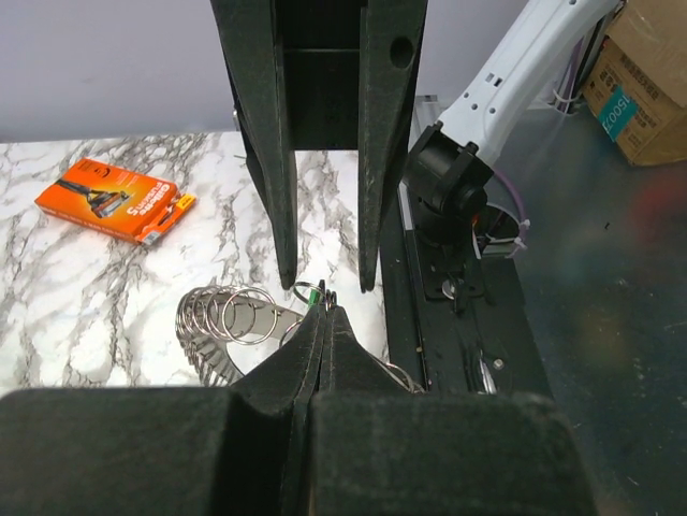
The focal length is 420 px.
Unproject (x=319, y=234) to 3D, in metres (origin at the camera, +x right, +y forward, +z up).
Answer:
(-0.036, 0.558, 0.037)

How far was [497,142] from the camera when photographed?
0.413 m

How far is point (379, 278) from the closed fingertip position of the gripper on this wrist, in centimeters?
36.7

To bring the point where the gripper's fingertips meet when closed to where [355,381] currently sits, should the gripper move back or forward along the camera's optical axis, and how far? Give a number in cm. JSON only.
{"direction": "back", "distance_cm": 6.7}

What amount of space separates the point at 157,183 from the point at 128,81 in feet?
0.718

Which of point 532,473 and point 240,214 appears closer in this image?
point 532,473

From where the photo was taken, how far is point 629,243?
0.528 meters

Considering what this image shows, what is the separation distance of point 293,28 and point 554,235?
48.6 centimetres

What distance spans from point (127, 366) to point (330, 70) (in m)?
0.418

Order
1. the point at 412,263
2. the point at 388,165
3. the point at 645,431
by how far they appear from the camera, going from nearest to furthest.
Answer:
the point at 388,165, the point at 645,431, the point at 412,263

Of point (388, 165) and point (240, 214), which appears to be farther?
point (240, 214)

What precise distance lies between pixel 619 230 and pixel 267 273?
45.7 centimetres

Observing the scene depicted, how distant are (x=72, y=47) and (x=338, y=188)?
0.464 meters

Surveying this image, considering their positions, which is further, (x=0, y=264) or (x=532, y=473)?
(x=0, y=264)

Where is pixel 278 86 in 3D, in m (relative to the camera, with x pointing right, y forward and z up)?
(-0.023, 0.140, 0.059)

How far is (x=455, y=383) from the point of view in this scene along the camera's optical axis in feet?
1.421

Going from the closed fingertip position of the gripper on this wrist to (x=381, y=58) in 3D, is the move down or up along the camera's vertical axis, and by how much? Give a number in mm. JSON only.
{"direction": "up", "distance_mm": 85}

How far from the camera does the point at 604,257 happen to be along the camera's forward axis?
0.517 m

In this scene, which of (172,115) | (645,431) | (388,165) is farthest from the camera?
(172,115)

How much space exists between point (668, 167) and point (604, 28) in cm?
21.9

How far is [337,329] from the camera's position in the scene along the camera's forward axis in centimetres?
11.8

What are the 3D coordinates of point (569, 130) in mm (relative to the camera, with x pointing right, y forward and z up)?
(355, 664, 211)

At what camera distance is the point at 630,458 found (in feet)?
1.256

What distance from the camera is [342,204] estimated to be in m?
0.590

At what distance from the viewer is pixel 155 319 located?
19.29 inches

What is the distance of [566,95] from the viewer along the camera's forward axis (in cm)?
68.5

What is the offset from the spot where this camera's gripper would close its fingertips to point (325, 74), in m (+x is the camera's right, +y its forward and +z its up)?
(-0.002, 0.018, 0.094)
